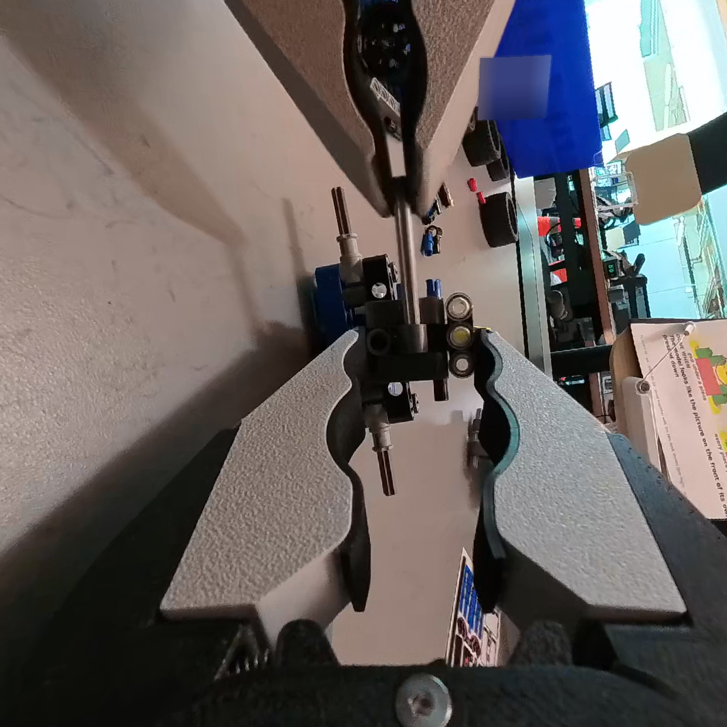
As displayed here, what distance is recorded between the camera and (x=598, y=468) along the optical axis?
0.259 feet

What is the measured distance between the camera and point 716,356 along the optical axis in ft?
1.29

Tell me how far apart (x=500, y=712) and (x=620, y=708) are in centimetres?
1.3

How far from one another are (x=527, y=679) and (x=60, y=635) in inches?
2.26

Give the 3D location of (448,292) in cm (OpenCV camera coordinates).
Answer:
(5.7, -4.4, 29.2)

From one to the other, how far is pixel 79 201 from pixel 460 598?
232 millimetres

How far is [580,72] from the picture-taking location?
0.43 m

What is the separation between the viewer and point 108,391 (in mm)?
102

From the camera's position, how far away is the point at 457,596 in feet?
0.77

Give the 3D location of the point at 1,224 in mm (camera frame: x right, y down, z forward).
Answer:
(-61, -24, 92)

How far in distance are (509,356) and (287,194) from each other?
0.10 metres

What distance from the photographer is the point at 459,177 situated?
0.35 meters

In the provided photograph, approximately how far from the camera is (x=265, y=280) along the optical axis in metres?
0.15

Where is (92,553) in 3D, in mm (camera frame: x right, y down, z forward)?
(-49, 36, 95)

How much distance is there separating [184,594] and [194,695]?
0.65 inches

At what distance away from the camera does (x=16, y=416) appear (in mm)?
89

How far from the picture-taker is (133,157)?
11.7cm
